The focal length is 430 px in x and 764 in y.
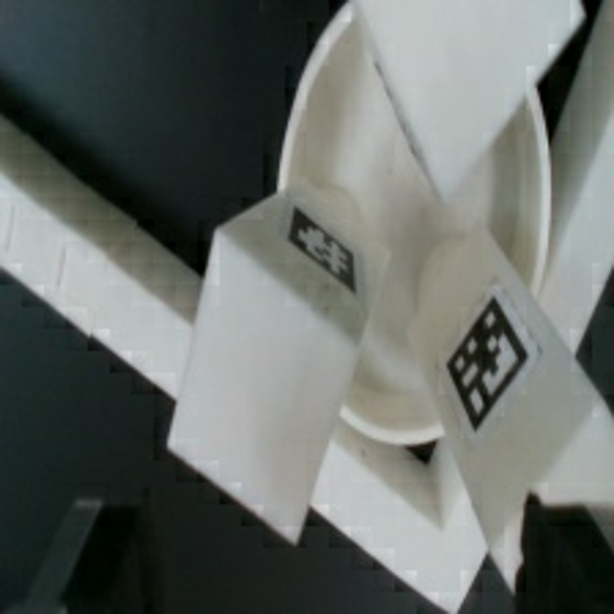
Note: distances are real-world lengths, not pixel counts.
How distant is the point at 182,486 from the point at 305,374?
0.473ft

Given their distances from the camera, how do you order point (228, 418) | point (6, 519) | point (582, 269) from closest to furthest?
1. point (228, 418)
2. point (582, 269)
3. point (6, 519)

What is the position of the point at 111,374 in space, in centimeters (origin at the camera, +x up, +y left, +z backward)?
(-1.9, 9.6, -20.9)

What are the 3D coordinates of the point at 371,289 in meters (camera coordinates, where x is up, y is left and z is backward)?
(0.002, -0.017, -0.122)

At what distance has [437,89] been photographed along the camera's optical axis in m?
0.091

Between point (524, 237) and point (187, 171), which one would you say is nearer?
point (524, 237)

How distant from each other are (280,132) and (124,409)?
0.356ft

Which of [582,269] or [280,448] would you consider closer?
[280,448]

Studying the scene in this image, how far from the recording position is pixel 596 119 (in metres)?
0.159

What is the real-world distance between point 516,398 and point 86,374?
18.7 cm

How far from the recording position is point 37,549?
0.229 meters

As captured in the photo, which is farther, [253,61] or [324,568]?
[324,568]

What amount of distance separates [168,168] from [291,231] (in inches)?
3.77

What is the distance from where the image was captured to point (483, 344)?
137 millimetres

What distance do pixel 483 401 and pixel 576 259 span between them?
61 mm

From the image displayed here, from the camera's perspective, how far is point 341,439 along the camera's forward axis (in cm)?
18.1

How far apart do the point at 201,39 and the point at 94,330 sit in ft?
0.257

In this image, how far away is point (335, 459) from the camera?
180mm

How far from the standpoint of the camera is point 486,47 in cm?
8.9

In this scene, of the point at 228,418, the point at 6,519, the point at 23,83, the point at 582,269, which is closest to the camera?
the point at 228,418

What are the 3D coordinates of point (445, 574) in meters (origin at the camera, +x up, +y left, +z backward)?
(-0.067, -0.059, -0.191)

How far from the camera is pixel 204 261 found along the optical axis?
0.646 ft

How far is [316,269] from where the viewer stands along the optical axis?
0.109 m
